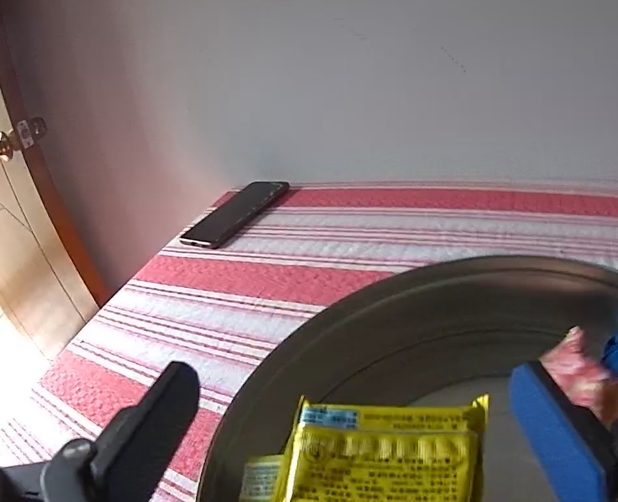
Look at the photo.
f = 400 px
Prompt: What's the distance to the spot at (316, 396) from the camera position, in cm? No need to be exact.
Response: About 20 centimetres

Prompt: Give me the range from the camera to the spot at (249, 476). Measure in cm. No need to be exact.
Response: About 15 centimetres

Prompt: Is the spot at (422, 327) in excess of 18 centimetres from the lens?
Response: Yes

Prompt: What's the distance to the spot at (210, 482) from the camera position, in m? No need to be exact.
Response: About 0.14 metres

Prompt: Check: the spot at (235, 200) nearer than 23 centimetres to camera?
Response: No

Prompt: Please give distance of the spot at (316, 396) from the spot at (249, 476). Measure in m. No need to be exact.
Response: About 0.06 metres

